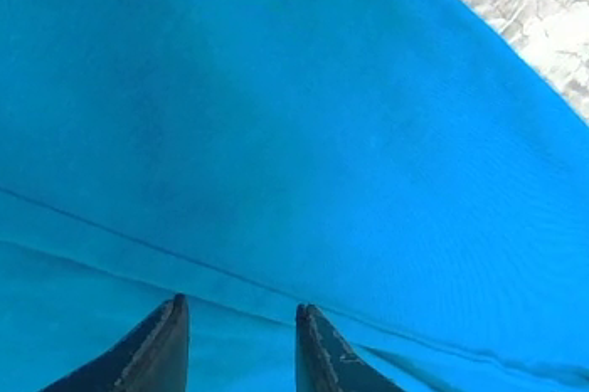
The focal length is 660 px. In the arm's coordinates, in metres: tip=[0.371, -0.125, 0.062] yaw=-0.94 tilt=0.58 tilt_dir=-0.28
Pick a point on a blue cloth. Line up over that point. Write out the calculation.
Blue cloth: at (64, 78)
Where the gripper would land: (168, 221)
Error right in the image ≈ -0.022 m
Error up in the image ≈ 0.045 m
Image right, in the arm's axes = (cos(yaw), sin(yaw)) = (cos(-0.94), sin(-0.94)) = (0.590, -0.808)
Image up, in the arm's axes = (-sin(yaw), cos(yaw)) = (0.808, 0.590)
Move = error right × image right + error up × image up = -0.022 × (0.590, -0.808) + 0.045 × (0.808, 0.590) = (0.023, 0.044) m
New position = tip + move = (0.371, -0.125) + (0.023, 0.044) = (0.394, -0.081) m
Distance to move = √(0.023² + 0.044²) = 0.050 m
Lined up before the move (within 0.02 m)? 0.050 ≥ 0.02, so no
